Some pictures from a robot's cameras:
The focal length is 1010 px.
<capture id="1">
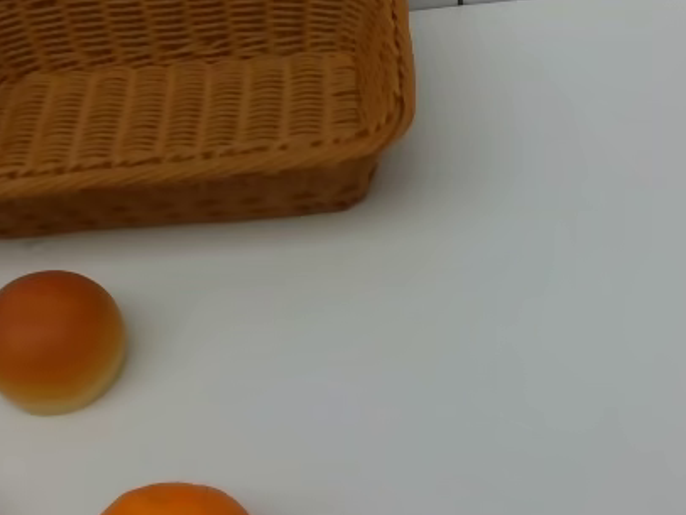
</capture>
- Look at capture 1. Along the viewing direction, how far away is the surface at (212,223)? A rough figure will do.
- 0.56 m or so.
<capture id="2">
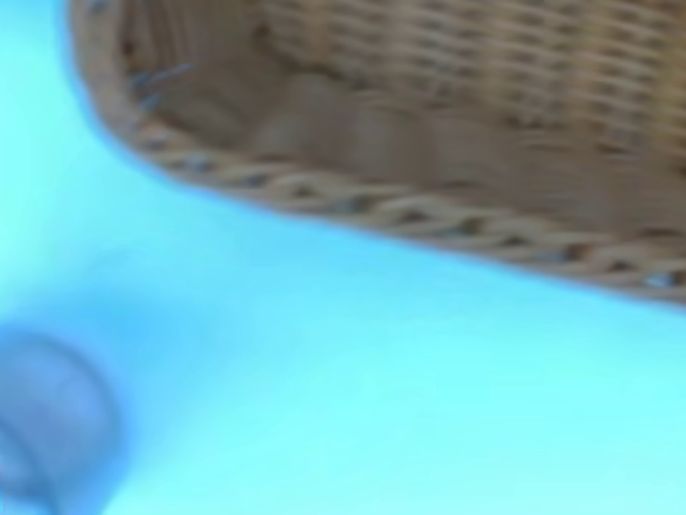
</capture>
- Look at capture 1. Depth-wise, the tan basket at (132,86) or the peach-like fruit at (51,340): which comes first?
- Closer: the peach-like fruit
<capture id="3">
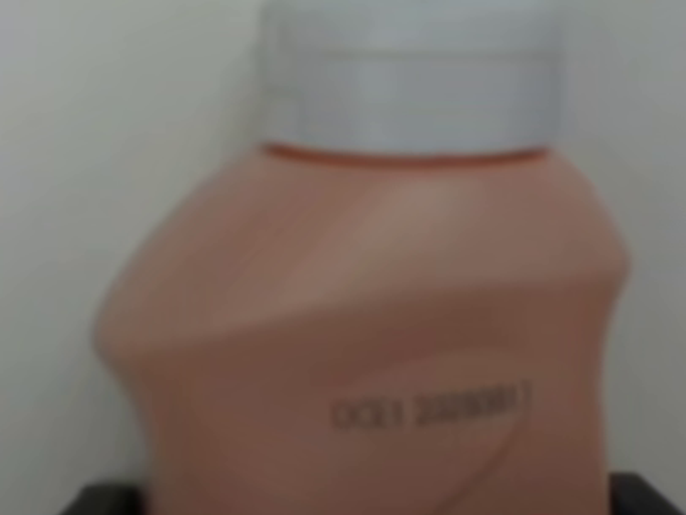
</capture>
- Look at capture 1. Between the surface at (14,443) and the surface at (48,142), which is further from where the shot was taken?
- It would be the surface at (48,142).
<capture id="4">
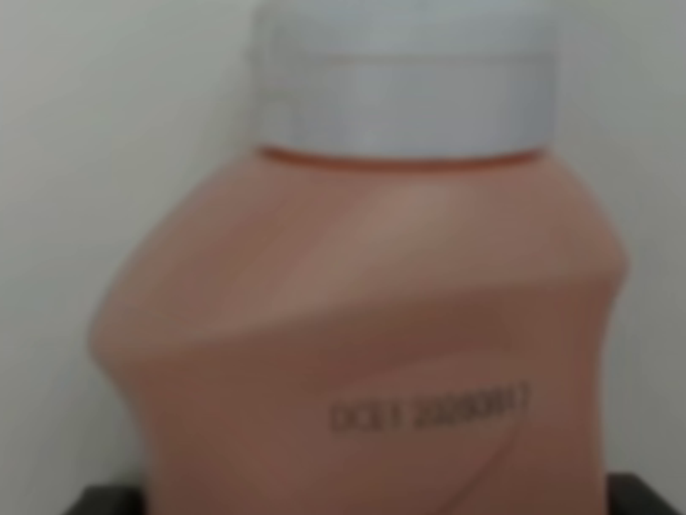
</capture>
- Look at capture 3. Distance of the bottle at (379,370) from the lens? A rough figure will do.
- I'd estimate 0.09 m.
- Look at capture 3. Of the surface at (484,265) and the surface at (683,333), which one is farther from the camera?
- Farther: the surface at (683,333)
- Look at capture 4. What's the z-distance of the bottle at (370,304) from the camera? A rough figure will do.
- Looks like 0.09 m.
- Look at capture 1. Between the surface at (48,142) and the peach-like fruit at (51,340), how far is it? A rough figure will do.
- 0.20 m or so.
